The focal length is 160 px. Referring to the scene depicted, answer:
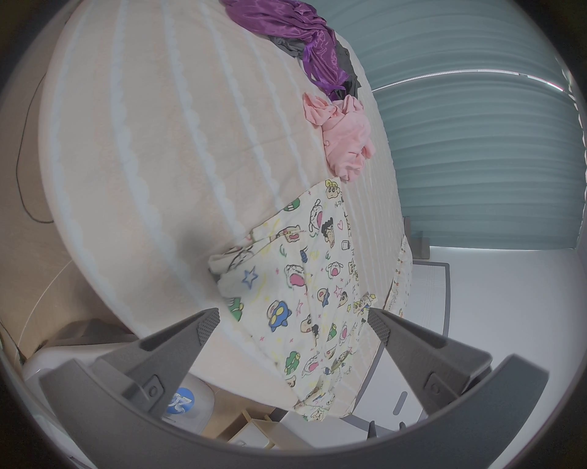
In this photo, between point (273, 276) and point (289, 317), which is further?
point (289, 317)

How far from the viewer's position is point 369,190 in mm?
524

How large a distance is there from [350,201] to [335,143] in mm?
161

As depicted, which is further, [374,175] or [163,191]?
[374,175]

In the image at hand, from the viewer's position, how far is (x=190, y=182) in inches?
5.61

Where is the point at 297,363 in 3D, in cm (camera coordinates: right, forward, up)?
(1.0, 24.6, -24.2)

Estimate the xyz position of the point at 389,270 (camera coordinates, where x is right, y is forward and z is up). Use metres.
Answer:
(0.551, 0.800, -0.207)

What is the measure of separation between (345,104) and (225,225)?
38.9 cm

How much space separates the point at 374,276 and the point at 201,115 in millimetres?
688

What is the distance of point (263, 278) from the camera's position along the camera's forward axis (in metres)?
0.19

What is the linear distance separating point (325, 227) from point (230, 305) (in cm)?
22.5

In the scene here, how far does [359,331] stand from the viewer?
0.47m

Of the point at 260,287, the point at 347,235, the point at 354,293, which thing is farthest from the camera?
the point at 354,293

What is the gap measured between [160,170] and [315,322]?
317mm

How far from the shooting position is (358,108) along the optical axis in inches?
11.72

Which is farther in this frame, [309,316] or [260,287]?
[309,316]

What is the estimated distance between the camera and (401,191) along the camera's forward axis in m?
1.36

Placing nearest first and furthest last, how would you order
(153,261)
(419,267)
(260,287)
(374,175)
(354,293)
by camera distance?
(153,261) → (260,287) → (354,293) → (374,175) → (419,267)

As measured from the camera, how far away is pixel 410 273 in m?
0.98

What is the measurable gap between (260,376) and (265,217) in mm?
257

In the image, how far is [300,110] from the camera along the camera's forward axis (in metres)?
0.27

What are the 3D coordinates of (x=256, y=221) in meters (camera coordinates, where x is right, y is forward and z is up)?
(-0.046, 0.202, 0.017)

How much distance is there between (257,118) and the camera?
19.8 centimetres
